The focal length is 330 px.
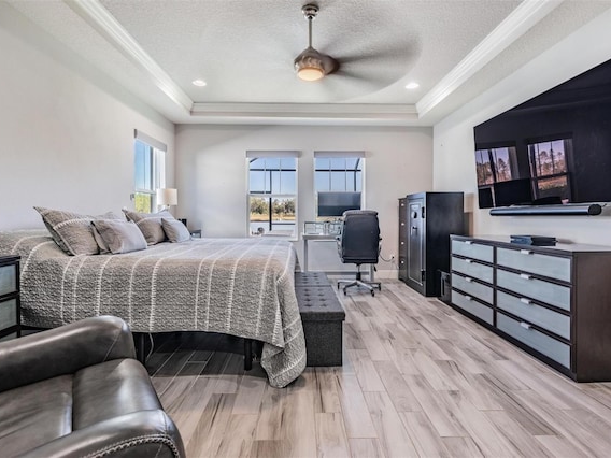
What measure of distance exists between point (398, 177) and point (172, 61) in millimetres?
3629

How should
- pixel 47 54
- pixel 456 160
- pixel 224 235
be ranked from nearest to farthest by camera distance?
pixel 47 54 → pixel 456 160 → pixel 224 235

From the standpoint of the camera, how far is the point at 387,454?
4.66 ft

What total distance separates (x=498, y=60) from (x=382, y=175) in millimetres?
2492

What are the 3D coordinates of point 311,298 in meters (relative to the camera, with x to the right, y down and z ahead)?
(0.05, 0.52, 2.51)

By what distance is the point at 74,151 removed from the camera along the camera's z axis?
307cm

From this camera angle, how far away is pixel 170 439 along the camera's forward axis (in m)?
0.70

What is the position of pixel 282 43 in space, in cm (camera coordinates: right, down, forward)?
(-21, -171, 309)

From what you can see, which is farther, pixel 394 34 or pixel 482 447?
pixel 394 34

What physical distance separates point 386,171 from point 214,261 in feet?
13.0

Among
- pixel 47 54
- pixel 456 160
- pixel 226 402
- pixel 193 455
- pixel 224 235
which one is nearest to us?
pixel 193 455

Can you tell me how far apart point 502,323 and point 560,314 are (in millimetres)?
658

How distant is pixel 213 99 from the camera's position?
15.5 ft

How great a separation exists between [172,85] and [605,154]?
14.0 ft

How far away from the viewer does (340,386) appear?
1999mm

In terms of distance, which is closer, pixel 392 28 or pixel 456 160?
pixel 392 28

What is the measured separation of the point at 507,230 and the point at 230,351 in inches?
118

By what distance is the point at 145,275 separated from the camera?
6.97 feet

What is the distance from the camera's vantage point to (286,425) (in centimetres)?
163

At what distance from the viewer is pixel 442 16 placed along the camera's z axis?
2648mm

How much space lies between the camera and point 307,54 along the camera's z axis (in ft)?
9.18

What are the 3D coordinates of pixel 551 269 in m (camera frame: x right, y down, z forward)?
(1.64, 0.27, 2.20)

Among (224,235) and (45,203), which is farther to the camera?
(224,235)
